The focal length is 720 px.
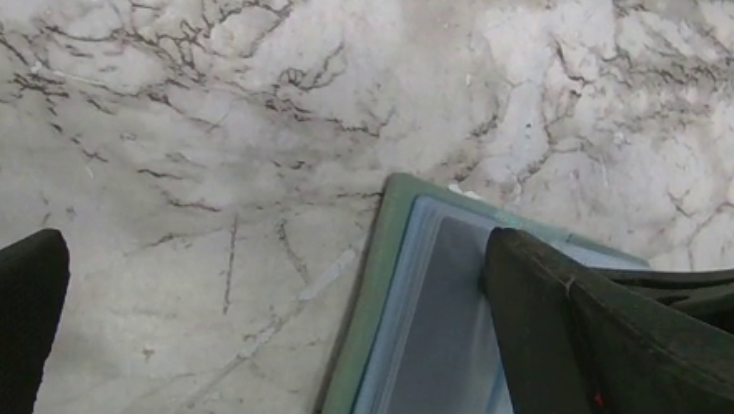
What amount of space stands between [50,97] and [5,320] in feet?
0.308

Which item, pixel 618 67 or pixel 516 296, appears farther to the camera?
pixel 618 67

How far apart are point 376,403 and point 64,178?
0.139 meters

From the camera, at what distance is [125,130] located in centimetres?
20.4

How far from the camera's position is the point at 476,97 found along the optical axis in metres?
0.283

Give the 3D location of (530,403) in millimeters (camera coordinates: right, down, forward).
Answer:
(28, 34, 130)

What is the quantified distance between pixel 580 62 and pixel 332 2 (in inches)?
5.08

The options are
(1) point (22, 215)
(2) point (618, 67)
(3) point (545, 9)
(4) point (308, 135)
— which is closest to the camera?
(1) point (22, 215)

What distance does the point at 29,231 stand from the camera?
19.3cm

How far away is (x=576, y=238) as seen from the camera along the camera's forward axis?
1.070 feet

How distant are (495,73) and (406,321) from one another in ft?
0.336

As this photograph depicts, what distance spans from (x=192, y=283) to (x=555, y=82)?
17.4 cm

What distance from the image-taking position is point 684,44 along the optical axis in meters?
0.357

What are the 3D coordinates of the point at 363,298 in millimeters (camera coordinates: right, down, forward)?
(-2, 33, 265)

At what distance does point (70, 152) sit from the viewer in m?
0.196

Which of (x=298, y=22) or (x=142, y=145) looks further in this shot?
(x=298, y=22)

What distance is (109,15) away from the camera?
0.640 feet

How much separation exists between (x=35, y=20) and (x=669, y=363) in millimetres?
172

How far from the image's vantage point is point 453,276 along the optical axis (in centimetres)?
27.8

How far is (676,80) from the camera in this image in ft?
1.173

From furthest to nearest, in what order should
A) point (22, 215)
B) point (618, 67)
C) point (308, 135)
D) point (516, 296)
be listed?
point (618, 67)
point (308, 135)
point (22, 215)
point (516, 296)

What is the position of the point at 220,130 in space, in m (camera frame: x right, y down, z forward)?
(-0.046, -0.024, 0.221)
